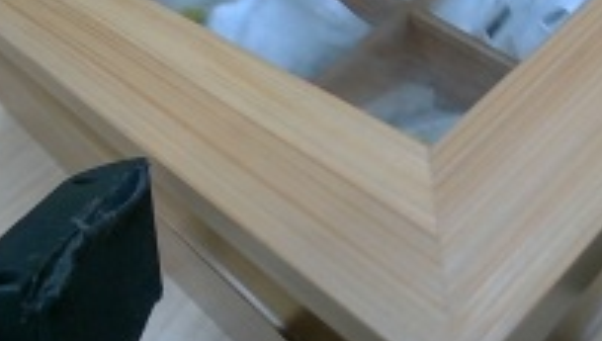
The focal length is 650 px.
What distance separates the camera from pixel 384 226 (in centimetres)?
8.2

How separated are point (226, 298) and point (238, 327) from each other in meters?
0.024

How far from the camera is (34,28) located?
138 millimetres

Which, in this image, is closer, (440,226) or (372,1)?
(440,226)

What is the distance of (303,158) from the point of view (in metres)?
0.093

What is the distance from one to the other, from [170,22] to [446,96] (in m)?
0.075

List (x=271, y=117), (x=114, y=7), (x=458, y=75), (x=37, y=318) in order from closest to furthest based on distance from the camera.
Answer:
(x=37, y=318) < (x=271, y=117) < (x=114, y=7) < (x=458, y=75)

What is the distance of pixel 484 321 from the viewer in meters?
0.070

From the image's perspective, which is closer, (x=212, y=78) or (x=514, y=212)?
(x=514, y=212)

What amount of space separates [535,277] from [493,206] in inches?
0.44

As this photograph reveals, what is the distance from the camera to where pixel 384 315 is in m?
0.074

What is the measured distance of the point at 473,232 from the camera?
3.06 inches

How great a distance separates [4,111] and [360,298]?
0.234m

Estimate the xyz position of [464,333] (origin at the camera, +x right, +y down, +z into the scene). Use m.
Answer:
(0.018, 0.018, 0.070)

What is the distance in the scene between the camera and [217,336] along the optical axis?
0.196 metres

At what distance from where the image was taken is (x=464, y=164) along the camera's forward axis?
0.278 feet

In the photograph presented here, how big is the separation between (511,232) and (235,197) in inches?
1.48

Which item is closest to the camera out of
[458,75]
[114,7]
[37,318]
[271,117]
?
[37,318]

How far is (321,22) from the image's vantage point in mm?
170

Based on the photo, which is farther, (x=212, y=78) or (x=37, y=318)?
(x=212, y=78)

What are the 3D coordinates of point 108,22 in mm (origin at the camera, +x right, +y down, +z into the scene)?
(-38, -29, 133)

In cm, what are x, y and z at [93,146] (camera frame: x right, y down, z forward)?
(-4.7, -0.5, 15.3)

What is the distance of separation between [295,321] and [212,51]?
4.9 centimetres
